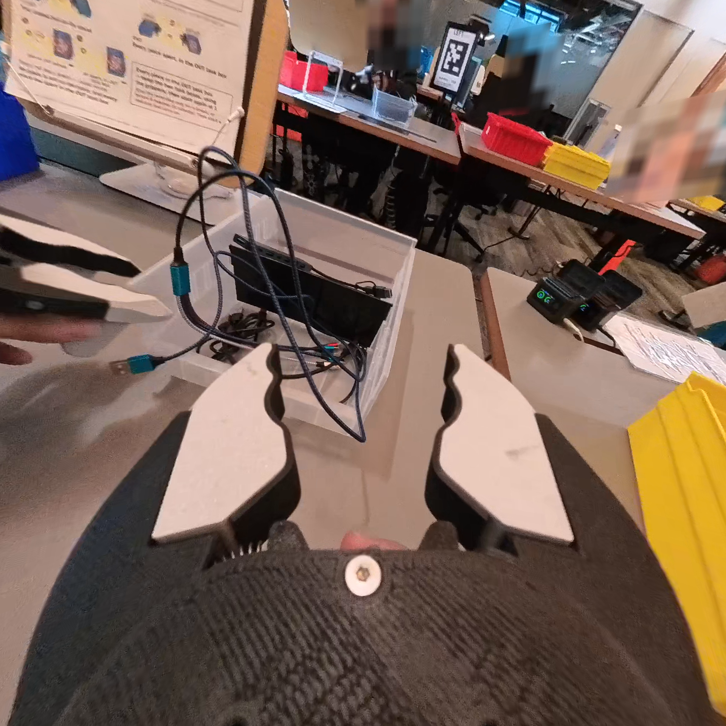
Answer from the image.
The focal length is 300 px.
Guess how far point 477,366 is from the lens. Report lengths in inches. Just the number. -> 4.3
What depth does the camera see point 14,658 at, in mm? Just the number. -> 166
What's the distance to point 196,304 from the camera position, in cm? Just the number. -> 31.5
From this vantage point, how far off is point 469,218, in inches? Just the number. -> 123.9
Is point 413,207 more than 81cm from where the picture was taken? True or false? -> true
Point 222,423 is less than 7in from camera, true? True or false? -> true
